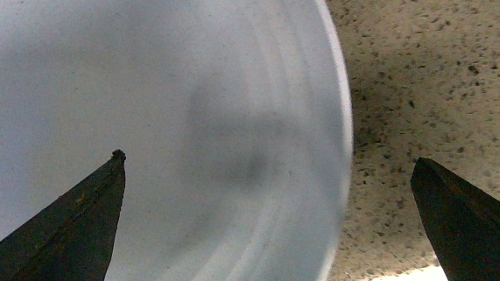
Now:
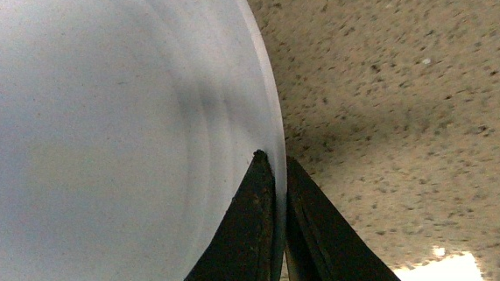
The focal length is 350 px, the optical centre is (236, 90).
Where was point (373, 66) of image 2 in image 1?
[470, 67]
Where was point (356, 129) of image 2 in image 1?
[447, 138]
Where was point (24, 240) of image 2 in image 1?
hidden
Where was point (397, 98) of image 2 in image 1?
[498, 105]
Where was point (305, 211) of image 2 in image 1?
on the gripper
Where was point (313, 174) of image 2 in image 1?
[394, 186]
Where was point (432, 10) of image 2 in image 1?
out of view
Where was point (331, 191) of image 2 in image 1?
[414, 207]
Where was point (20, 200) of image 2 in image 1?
hidden
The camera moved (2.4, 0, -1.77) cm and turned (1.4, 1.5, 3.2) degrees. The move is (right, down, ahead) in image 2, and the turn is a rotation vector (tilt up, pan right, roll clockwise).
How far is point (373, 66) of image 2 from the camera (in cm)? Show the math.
In image 1: (470, 67)
Lens distortion: small
With the camera's turn undone = (470, 67) rotated by (-1.4, -1.5, -3.2) degrees = (455, 63)
Shift in x = 455 - 373 = 82 px
Pixels from centre = 455 - 236 = 219 px
Depth = (focal length * move right - pixels from centre * move ahead) / shift = (350 * 2.4 - 219 * (-1.77)) / 82 = (840 - (-387.63)) / 82 = 1227.63 / 82 = 15.0 cm
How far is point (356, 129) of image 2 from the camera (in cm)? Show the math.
In image 1: (447, 138)
Lens distortion: small
With the camera's turn undone = (447, 138) rotated by (-1.4, -1.5, -3.2) degrees = (438, 134)
Shift in x = 438 - 356 = 82 px
Pixels from centre = 438 - 236 = 202 px
Depth = (focal length * move right - pixels from centre * move ahead) / shift = (350 * 2.4 - 202 * (-1.77)) / 82 = (840 - (-357.54)) / 82 = 1197.54 / 82 = 14.6 cm
